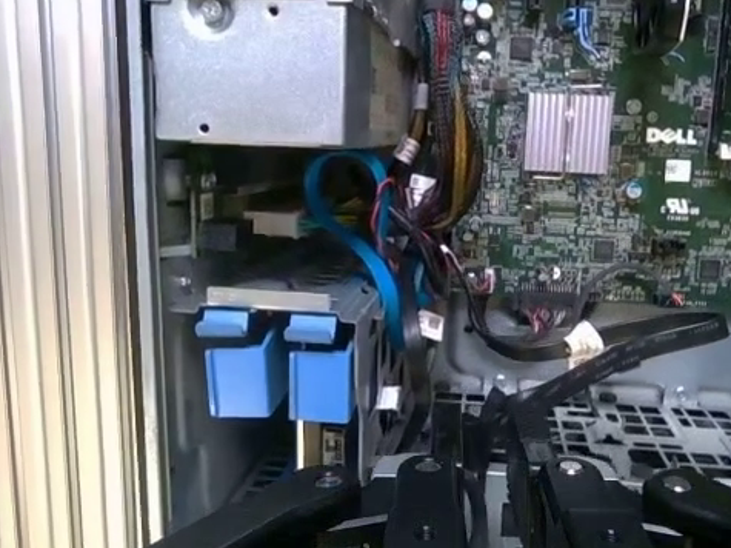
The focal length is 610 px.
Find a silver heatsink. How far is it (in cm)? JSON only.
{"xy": [568, 131], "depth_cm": 31.5}
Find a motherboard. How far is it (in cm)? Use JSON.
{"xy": [684, 219], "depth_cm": 32.6}
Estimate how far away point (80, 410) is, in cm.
40.1
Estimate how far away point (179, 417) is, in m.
0.231
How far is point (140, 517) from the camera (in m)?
0.213
